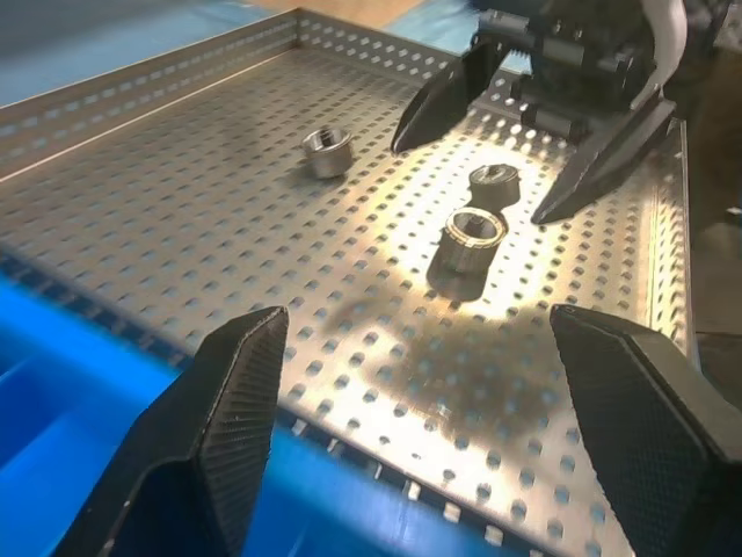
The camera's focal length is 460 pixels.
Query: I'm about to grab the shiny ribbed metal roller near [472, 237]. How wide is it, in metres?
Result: 0.03
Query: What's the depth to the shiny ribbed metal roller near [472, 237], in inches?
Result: 10
